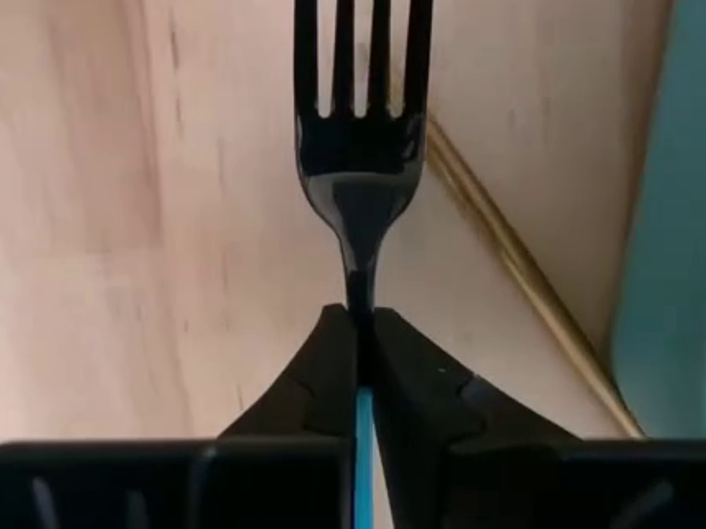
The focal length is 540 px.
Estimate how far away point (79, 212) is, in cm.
12.5
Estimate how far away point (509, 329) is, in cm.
12.5
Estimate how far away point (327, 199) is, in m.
0.095
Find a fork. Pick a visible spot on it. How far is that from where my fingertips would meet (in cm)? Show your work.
Where the fingertips would meet: pixel (369, 327), depth ≈ 10.9 cm
Fork: pixel (360, 151), depth ≈ 9.4 cm
Ahead = object depth − fingertip depth = 9.4 − 10.9 = -1.5 cm
Right of the fingertips ≈ -0.3 cm
Down from the fingertips ≈ -3.3 cm
Total distance = √(ahead² + right² + down²) = √((-1.5)² + (-0.3)² + (-3.3)²) = 3.6 cm
